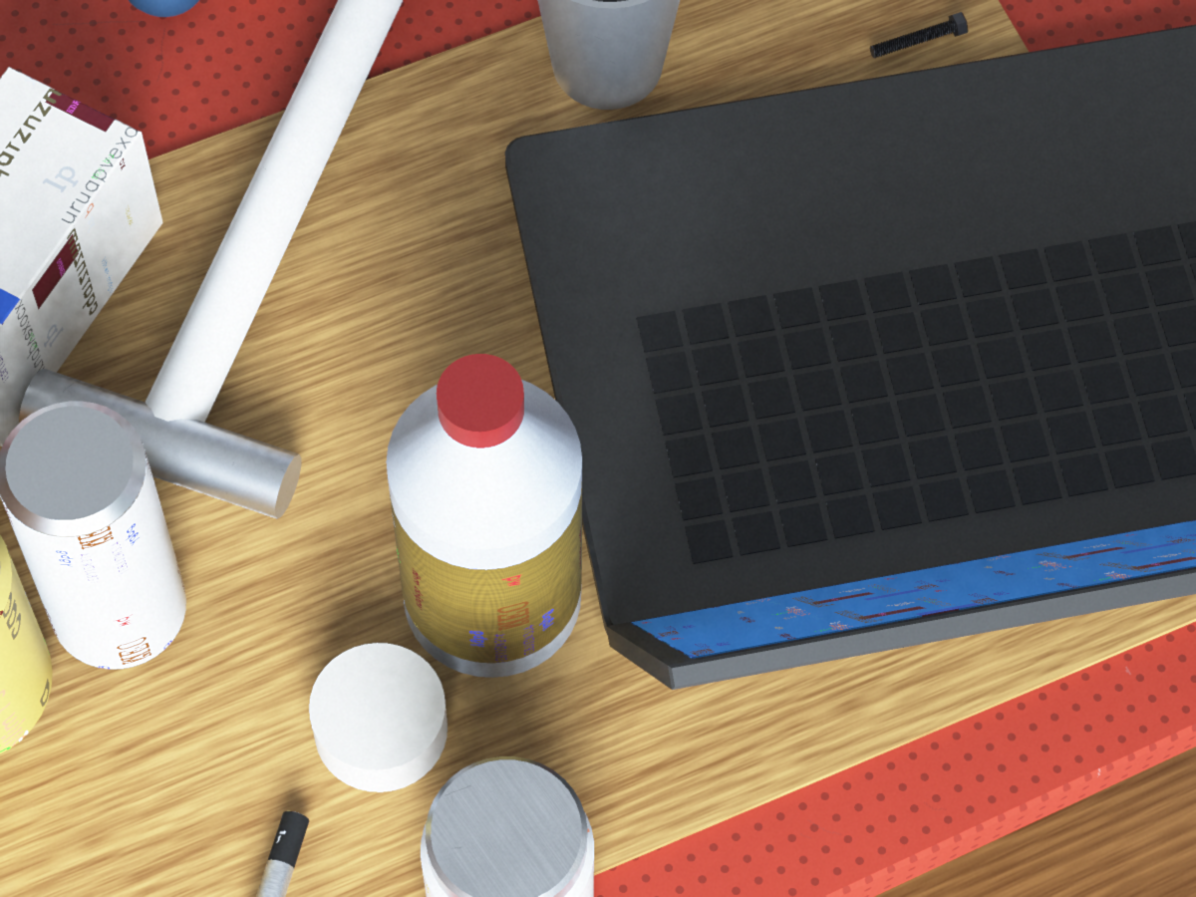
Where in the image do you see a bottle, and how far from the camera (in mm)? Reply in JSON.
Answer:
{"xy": [487, 518], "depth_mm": 1084}

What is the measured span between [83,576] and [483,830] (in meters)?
0.17

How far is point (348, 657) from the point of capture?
1.18 meters

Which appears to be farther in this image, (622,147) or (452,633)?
(622,147)

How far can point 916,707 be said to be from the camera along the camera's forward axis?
3.926 ft

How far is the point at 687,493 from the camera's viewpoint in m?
1.22

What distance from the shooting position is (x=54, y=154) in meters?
1.22

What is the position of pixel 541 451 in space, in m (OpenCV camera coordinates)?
(-0.020, 0.001, 1.084)

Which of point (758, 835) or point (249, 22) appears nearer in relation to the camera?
point (758, 835)

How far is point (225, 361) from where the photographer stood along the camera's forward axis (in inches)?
48.82

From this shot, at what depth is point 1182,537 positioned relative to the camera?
1.14 metres

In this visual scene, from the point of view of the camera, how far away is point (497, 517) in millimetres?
1084

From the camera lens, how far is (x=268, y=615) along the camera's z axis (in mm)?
1212

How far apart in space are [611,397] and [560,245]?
0.07 metres

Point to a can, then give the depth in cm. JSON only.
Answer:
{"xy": [93, 533], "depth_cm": 108.6}

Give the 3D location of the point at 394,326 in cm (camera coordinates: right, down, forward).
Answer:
(-8.4, -5.0, 126.8)

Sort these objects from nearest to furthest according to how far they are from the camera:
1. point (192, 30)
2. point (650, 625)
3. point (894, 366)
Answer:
point (650, 625) → point (894, 366) → point (192, 30)

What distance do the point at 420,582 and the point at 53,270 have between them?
0.20 metres

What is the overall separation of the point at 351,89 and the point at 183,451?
18.2 centimetres
